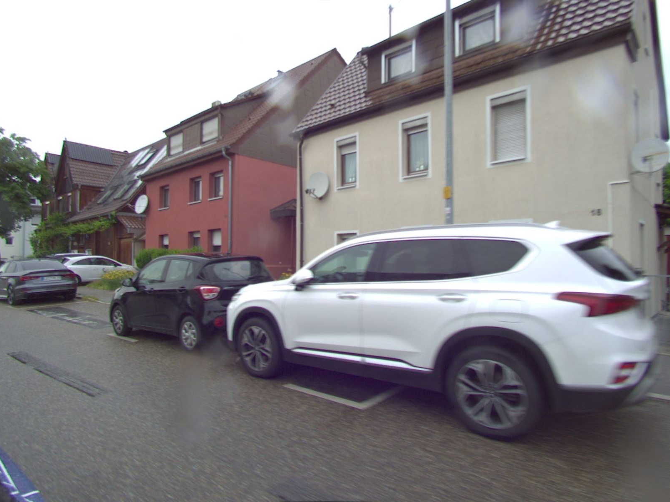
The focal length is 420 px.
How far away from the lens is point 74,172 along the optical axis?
30242 millimetres

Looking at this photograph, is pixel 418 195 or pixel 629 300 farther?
pixel 418 195

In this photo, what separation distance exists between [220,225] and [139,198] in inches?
298

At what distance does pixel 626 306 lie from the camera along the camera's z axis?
2.87 m

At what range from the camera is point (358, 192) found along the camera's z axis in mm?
12054

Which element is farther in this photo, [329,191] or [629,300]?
[329,191]

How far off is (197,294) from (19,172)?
3025 cm

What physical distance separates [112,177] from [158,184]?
567 inches

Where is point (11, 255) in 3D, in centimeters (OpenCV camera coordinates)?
(-4298, 60, 5475)

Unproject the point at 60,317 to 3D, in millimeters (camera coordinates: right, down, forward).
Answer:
(-6935, 1635, 10444)

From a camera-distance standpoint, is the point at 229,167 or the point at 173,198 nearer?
the point at 229,167

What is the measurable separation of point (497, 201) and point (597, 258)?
6702mm

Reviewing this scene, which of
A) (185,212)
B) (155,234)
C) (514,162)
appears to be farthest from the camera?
(155,234)

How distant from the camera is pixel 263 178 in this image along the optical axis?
1739 cm

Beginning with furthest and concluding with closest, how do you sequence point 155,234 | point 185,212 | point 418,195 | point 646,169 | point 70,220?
1. point 70,220
2. point 155,234
3. point 185,212
4. point 418,195
5. point 646,169

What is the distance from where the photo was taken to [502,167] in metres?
9.31

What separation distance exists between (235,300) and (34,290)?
10.7m

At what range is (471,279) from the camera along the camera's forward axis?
3466 mm

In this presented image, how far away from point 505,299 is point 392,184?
829cm

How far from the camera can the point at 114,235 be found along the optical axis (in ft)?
81.6

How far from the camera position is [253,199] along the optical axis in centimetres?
1697

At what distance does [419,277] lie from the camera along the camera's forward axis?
12.3 ft

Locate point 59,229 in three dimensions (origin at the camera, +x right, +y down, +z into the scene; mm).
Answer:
(-20289, -1510, 30350)
